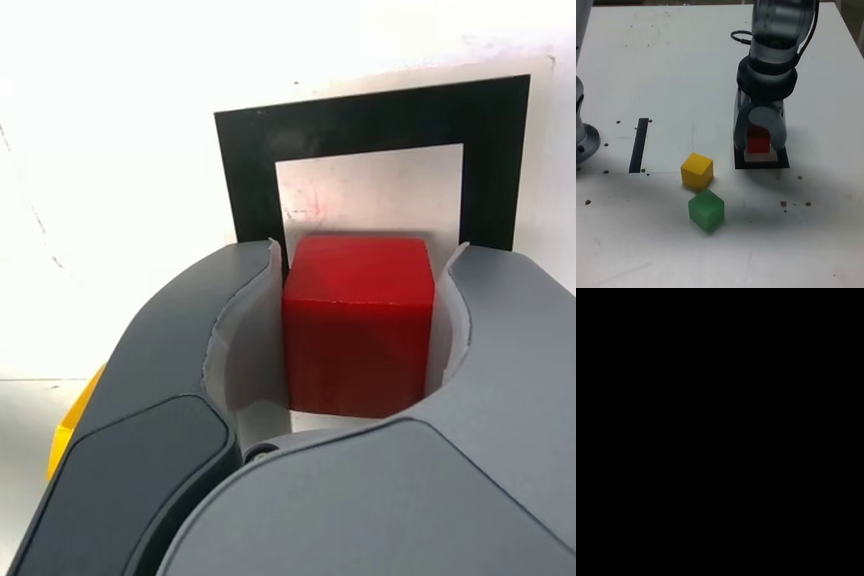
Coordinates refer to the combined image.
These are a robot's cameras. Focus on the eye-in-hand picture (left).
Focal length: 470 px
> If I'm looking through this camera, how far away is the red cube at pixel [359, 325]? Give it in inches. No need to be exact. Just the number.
5
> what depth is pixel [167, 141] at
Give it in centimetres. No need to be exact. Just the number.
16
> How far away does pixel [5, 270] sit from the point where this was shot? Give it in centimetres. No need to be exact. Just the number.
19
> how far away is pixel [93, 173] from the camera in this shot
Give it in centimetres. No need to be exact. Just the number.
17
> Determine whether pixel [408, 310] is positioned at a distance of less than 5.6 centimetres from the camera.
No.
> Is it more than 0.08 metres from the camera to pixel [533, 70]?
Yes.
